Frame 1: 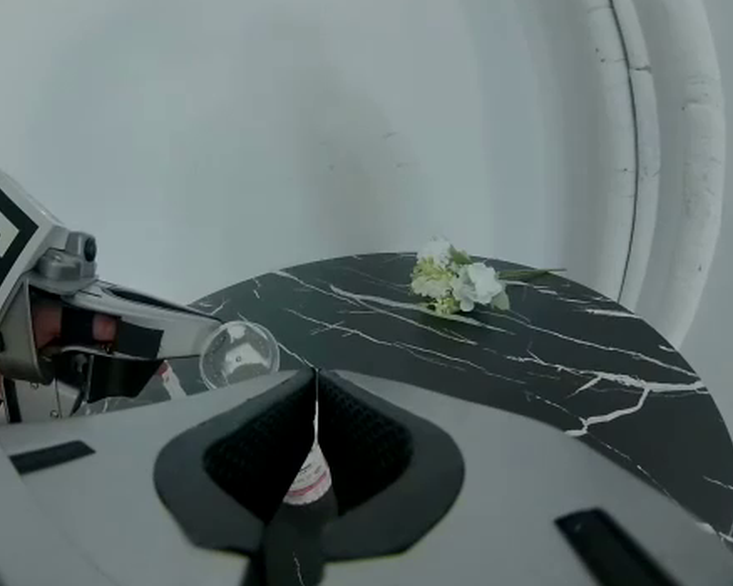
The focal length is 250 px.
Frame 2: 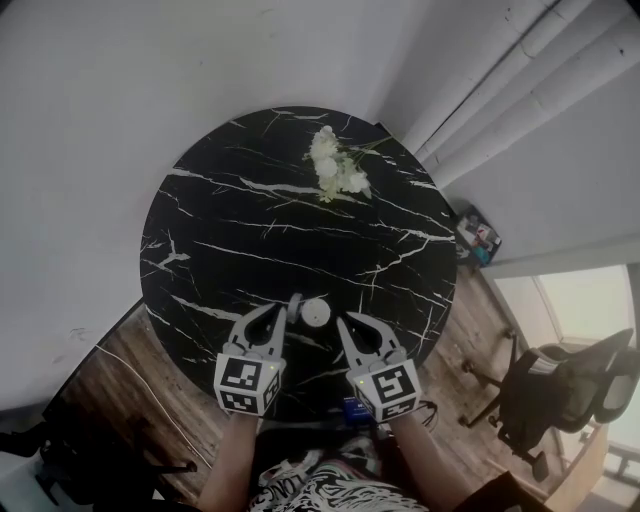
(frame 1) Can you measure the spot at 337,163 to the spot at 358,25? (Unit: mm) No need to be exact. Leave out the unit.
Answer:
350
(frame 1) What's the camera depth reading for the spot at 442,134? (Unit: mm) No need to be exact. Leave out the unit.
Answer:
550
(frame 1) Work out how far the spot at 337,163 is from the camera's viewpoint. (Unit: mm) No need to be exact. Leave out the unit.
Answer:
535
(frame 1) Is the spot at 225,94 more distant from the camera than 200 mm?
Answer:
yes
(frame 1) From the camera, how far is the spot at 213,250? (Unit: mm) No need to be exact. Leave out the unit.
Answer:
555
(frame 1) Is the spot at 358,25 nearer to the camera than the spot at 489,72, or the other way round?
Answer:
spot at 358,25
